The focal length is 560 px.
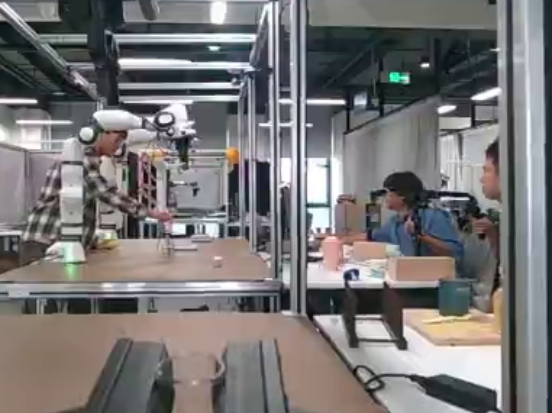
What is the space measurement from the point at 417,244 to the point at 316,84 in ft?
12.169

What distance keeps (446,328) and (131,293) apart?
1.300 meters

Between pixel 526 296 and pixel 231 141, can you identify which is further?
pixel 231 141

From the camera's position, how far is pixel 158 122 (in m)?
2.938

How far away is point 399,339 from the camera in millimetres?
1313

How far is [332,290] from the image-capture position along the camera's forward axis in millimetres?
2316

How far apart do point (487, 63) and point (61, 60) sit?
186.57 inches

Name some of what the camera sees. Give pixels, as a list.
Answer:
- thin clear tube (194,368)

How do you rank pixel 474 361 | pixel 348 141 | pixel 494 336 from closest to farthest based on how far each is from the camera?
pixel 474 361 → pixel 494 336 → pixel 348 141

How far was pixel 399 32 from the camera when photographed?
5809 mm

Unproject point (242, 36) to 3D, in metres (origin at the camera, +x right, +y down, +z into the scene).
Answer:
(-0.179, -0.898, 2.943)

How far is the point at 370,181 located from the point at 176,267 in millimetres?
3904

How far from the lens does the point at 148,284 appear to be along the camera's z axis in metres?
2.271

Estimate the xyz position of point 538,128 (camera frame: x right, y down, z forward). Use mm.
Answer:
(196, -59, 433)

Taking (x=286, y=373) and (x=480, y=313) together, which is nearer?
(x=286, y=373)

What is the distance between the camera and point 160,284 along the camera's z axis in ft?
7.456

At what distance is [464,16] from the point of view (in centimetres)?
554.7

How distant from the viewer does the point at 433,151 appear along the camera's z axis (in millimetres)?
6331
